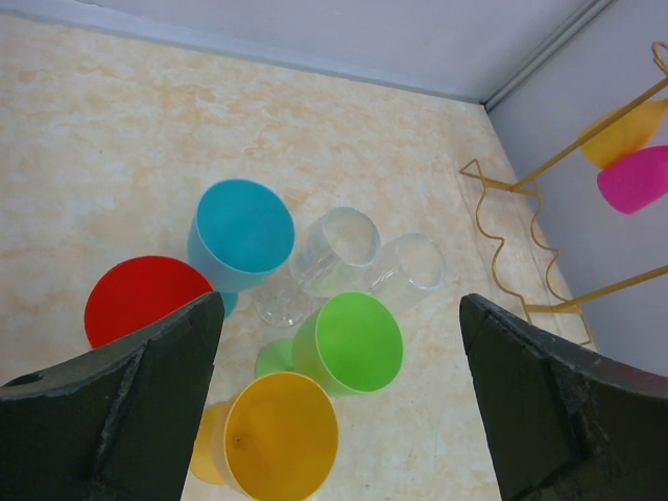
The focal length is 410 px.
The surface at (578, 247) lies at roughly 83.3 cm from the camera.
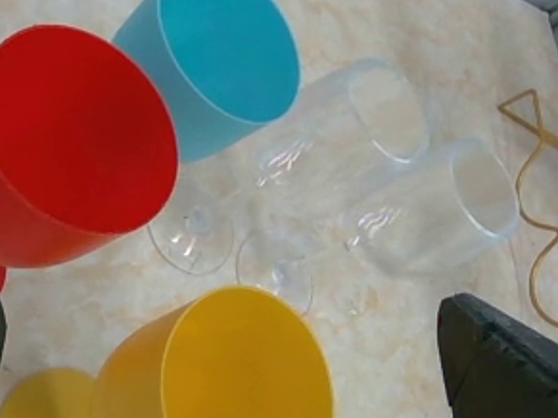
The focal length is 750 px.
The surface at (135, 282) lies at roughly 45.6 cm from the camera.
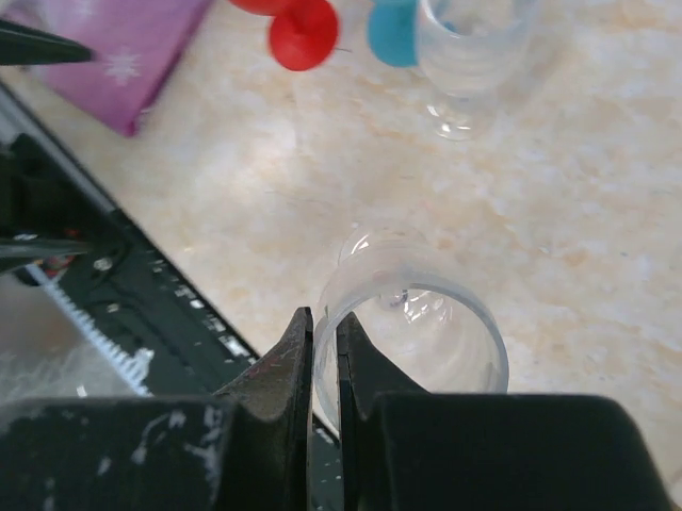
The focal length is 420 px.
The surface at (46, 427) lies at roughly 3.2 cm from the camera.
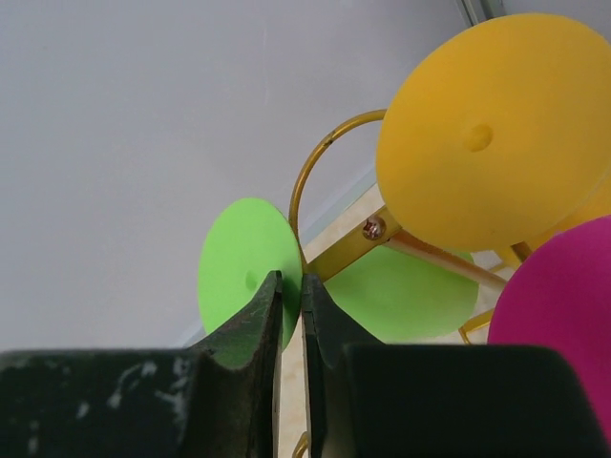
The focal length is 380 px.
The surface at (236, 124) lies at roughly 43.4 cm from the camera.
